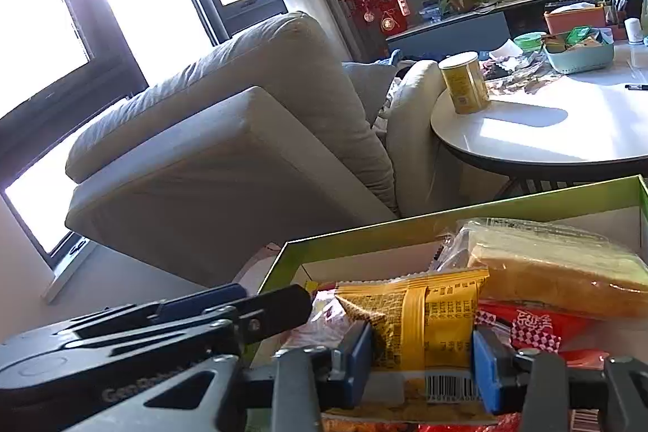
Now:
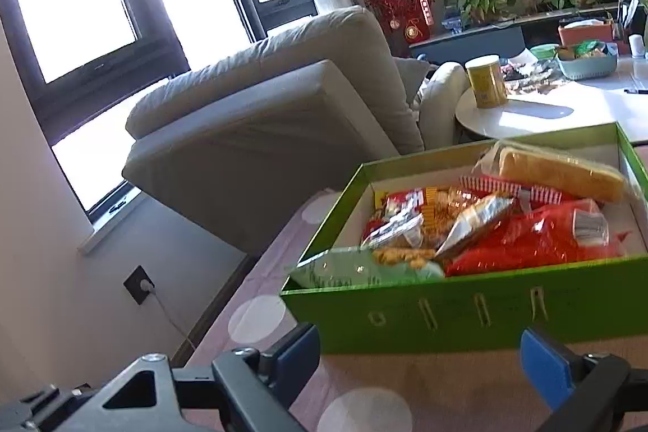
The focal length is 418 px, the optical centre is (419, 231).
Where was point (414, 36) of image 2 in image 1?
[390, 28]
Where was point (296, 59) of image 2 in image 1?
[225, 86]
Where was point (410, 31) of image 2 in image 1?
[386, 23]
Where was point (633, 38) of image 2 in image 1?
[630, 23]
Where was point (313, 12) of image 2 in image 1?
[283, 10]
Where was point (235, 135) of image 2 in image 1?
[164, 184]
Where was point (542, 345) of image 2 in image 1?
on the gripper
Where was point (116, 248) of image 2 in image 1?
[81, 291]
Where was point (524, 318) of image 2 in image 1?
out of view
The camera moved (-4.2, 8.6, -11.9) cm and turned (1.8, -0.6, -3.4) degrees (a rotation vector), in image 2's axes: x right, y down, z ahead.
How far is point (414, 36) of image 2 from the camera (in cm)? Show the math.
Same point in image 1: (390, 28)
Lens distortion: too large to triangulate
Depth by eye ≈ 230.7 cm
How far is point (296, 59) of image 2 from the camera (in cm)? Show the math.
Same point in image 1: (225, 86)
Lens distortion: too large to triangulate
Depth by eye ≈ 61.8 cm
